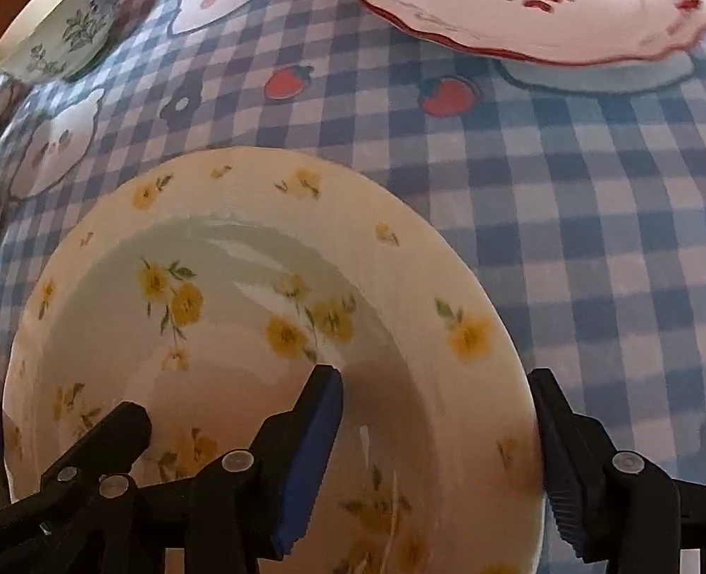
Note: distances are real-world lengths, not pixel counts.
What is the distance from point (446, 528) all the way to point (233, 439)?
0.256 ft

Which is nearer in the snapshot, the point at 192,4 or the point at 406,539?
the point at 406,539

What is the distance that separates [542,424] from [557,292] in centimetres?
5.8

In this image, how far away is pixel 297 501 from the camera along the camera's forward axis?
0.08 metres

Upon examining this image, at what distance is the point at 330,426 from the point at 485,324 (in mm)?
46

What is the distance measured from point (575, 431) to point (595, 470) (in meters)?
0.01

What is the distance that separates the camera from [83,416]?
14.7 centimetres

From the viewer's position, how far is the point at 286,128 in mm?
180

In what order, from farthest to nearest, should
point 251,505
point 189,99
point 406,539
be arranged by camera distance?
point 189,99, point 406,539, point 251,505

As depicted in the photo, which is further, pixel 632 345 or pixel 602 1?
pixel 602 1

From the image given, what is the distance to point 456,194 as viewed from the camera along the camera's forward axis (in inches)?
5.88

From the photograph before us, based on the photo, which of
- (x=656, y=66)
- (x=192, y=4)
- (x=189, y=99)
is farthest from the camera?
(x=192, y=4)

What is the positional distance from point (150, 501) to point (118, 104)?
0.24 meters

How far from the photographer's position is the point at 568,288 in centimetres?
12.9

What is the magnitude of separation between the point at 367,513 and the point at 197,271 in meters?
0.10

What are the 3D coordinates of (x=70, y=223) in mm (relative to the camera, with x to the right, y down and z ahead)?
(-162, -32, 206)

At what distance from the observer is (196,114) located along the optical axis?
201 mm

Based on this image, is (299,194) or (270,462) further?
(299,194)

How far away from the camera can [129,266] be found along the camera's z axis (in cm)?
14.5

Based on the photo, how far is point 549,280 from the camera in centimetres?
13.1

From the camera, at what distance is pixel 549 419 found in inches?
3.28

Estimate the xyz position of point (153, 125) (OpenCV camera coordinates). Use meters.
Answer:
(-0.113, -0.085, 0.209)

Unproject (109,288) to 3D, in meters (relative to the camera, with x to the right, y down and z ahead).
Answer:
(-0.093, 0.001, 0.147)
